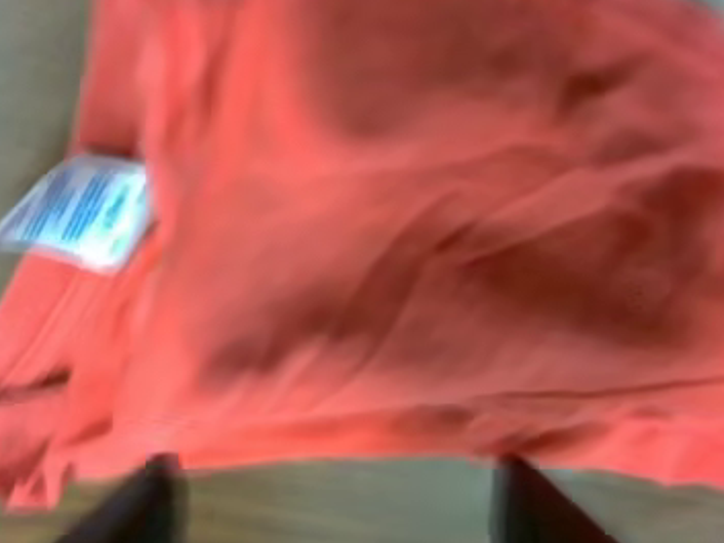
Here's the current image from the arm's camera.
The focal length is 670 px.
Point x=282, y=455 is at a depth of 251 millimetres.
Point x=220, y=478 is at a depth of 270 millimetres.
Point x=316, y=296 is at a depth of 180 millimetres.
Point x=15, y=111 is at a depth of 148 millimetres.
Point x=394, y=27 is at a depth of 144 millimetres.
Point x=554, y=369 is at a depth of 203 millimetres.
